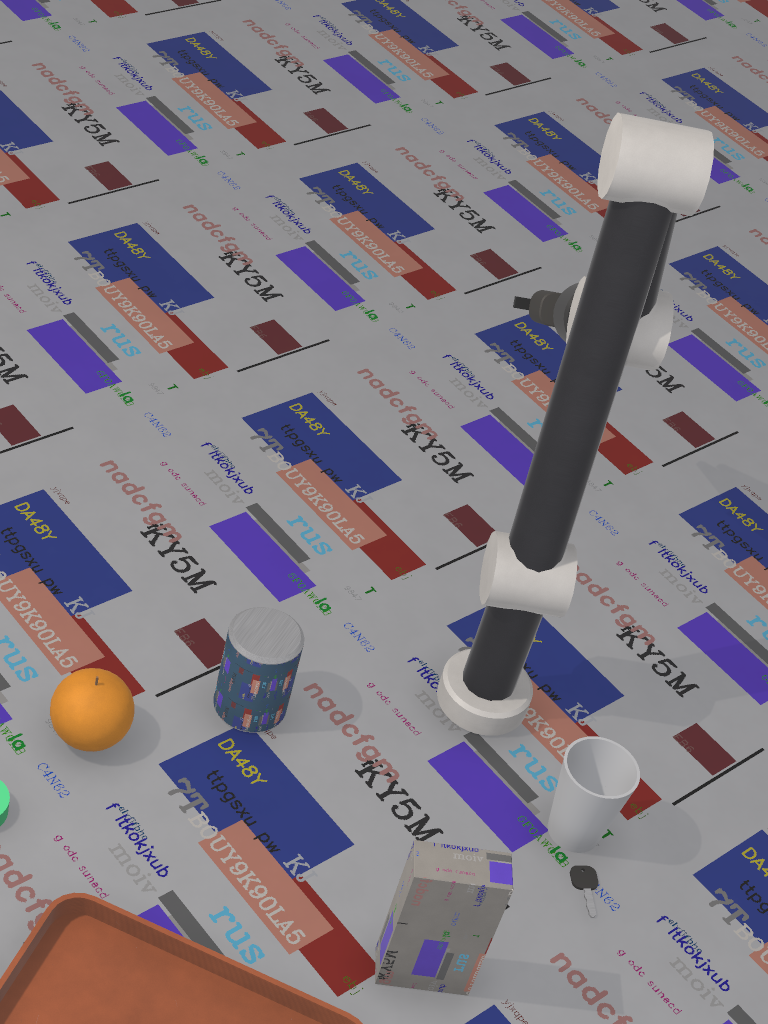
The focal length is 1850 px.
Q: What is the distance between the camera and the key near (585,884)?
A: It's 5.8 ft away.
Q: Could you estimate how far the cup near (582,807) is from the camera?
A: 5.7 ft or so.
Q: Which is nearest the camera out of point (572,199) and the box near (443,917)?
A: Should be the box near (443,917).
